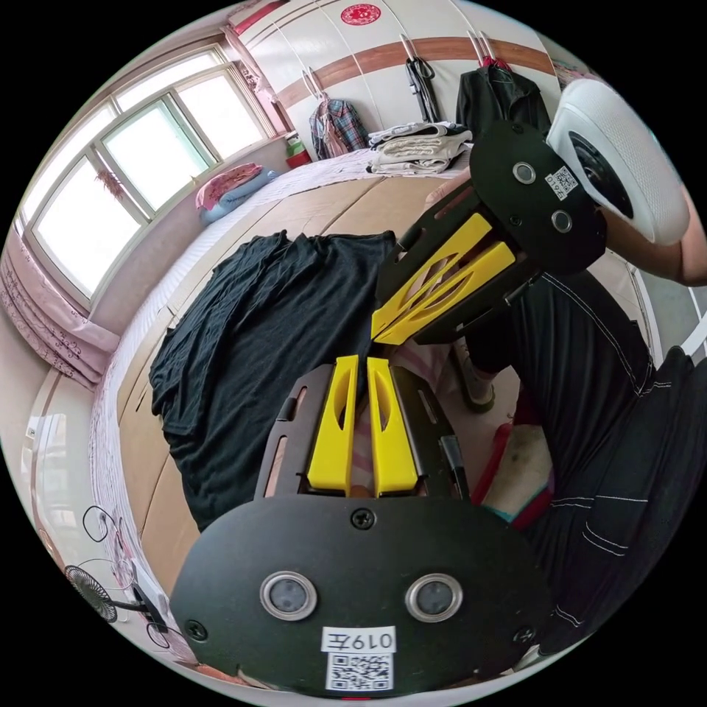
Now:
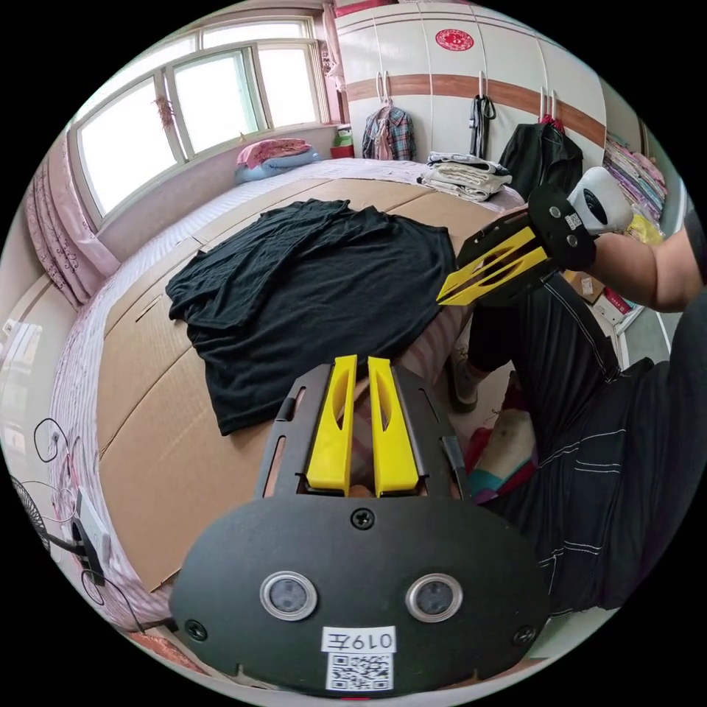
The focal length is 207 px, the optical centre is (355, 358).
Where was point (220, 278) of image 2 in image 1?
[181, 367]
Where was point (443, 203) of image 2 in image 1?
[392, 193]
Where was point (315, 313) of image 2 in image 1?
[248, 410]
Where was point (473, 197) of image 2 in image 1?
[431, 170]
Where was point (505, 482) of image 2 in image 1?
[516, 516]
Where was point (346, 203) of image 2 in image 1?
[283, 235]
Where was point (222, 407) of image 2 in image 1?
[197, 516]
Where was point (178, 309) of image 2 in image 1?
[157, 406]
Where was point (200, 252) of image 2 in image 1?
[169, 329]
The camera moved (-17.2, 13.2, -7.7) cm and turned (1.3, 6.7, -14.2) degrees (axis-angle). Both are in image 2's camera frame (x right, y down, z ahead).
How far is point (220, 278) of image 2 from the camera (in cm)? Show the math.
In image 1: (181, 367)
Lens distortion: too large to triangulate
Depth by eye ≈ 50.7 cm
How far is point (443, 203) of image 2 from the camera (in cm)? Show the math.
In image 1: (392, 193)
Lens distortion: too large to triangulate
Depth by eye ≈ 67.6 cm
